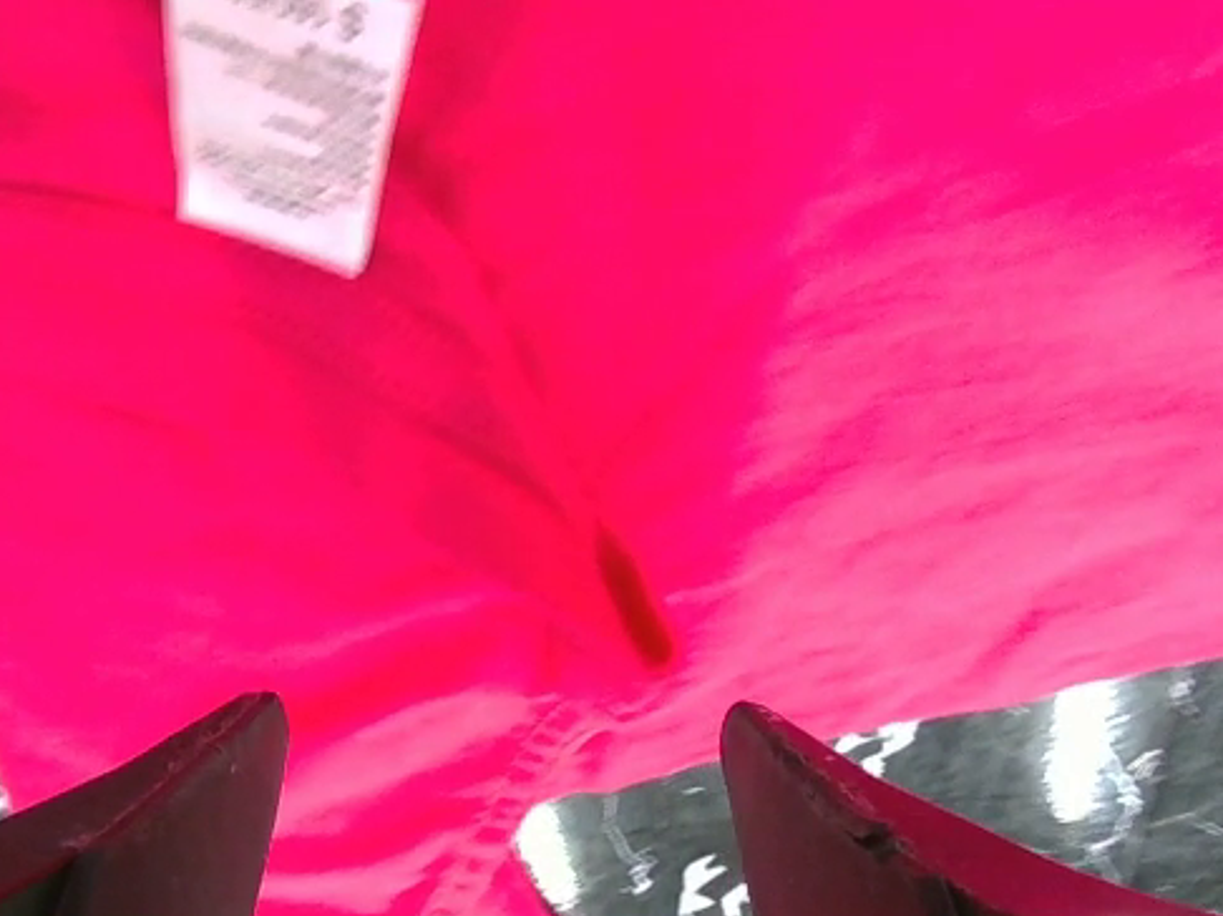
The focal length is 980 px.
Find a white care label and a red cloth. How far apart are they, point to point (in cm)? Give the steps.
White care label: pixel (300, 187), depth: about 13.2 cm
Red cloth: pixel (821, 353), depth: about 15.3 cm
Gap across the image: about 7.9 cm
Depth gap = 15.3 - 13.2 = 2.1 cm
Distance = sqrt(gap across the image^2 + depth gap^2) = sqrt(7.9^2 + 2.1^2) = 8.2 cm
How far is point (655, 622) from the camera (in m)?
0.18
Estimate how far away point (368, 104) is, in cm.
12.5
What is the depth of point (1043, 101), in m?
0.13
